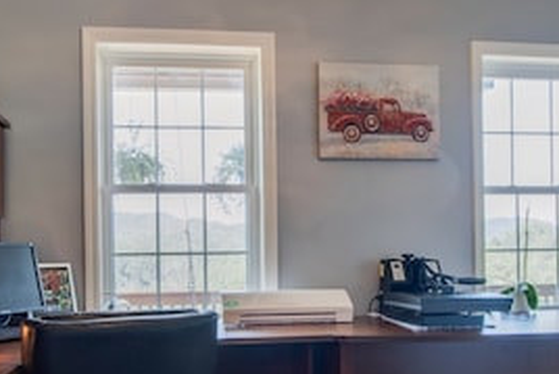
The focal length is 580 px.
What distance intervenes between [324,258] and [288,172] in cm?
46

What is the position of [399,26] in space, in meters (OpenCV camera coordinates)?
(0.59, -0.78, 3.07)

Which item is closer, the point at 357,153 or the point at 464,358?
the point at 464,358

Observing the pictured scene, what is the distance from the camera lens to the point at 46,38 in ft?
8.93

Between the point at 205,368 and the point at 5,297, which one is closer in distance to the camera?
the point at 205,368

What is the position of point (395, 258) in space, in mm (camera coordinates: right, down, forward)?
(570, 370, 2914)

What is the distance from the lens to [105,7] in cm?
278

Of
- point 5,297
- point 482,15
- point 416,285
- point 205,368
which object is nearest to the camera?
point 205,368

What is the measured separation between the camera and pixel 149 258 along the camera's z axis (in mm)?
2795

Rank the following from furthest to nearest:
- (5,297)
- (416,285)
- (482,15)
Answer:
(482,15) → (416,285) → (5,297)

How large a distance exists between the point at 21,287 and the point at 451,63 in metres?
2.34

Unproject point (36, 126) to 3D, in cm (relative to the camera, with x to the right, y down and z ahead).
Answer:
(-114, -27, 268)

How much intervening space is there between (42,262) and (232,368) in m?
1.01

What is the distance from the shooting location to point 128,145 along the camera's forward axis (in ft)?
9.32

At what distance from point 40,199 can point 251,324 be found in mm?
1147

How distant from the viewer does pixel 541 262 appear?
3.21 metres

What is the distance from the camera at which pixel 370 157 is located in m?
2.94

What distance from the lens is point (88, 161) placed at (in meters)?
2.68

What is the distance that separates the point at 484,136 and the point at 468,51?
446 millimetres

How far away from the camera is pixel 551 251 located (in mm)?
3226

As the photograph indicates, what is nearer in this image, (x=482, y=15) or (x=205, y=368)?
(x=205, y=368)

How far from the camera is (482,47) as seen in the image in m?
3.14

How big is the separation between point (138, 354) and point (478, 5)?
8.34ft
